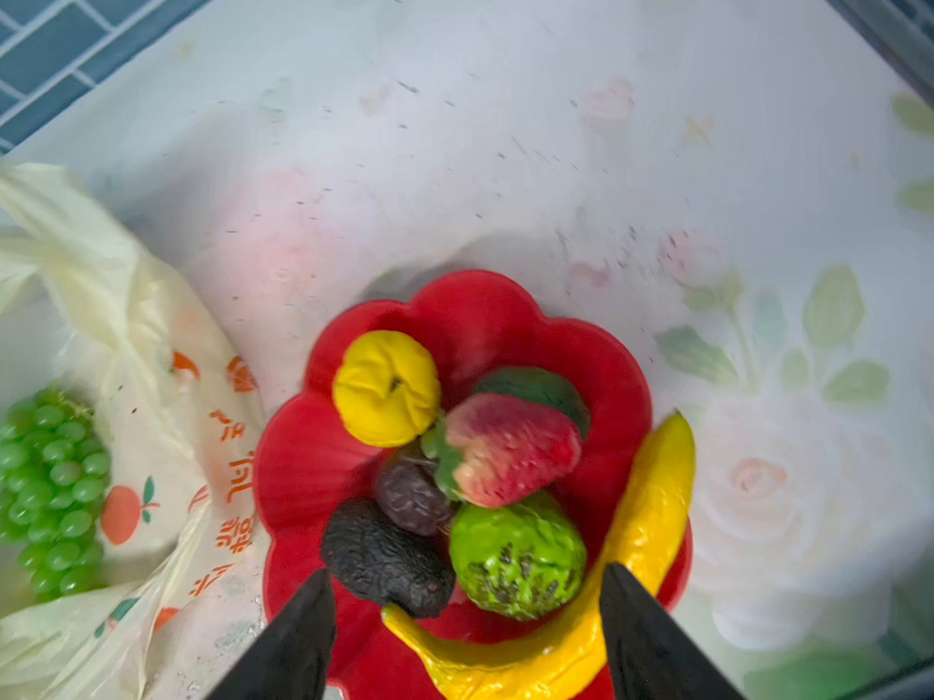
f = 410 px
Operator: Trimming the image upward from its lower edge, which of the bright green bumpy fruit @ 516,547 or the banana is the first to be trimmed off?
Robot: the banana
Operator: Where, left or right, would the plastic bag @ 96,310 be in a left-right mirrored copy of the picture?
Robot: right
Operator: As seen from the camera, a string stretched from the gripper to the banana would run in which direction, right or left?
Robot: right
